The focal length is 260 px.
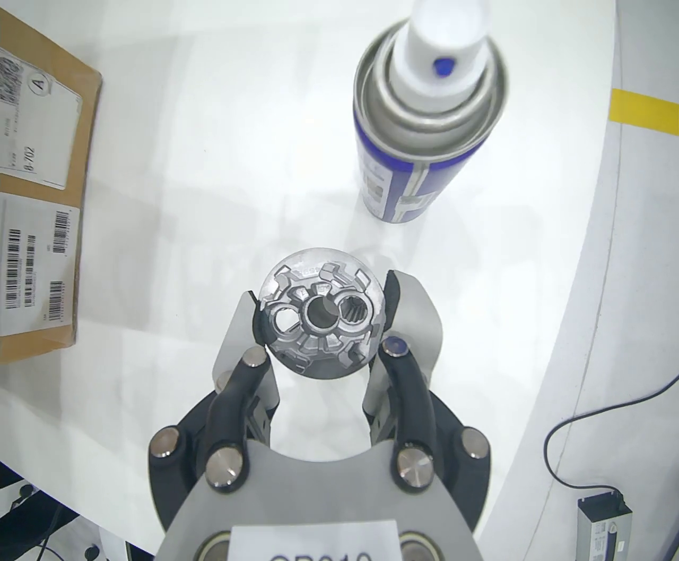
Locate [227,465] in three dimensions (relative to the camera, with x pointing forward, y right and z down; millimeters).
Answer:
(61, -25, 43)

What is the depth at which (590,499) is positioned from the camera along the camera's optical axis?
0.653 m

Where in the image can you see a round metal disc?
(321, 313)

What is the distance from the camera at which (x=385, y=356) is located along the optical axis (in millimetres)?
83

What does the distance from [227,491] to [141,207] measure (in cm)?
22.1

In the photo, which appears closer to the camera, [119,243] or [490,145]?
[490,145]

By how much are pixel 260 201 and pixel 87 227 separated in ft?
0.528

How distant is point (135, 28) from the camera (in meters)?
0.188

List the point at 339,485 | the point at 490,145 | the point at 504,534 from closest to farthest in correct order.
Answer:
1. the point at 339,485
2. the point at 490,145
3. the point at 504,534

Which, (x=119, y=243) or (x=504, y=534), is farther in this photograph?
(x=504, y=534)

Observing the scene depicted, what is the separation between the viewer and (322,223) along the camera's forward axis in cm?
18.0

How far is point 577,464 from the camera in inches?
25.50

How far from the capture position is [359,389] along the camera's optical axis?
0.614 feet

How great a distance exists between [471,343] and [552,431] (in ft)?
2.557

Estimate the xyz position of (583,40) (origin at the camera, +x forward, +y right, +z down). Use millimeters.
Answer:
(140, 165, -162)

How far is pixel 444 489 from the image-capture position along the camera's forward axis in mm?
61

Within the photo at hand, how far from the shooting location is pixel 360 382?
0.612ft

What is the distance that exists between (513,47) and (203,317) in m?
0.289
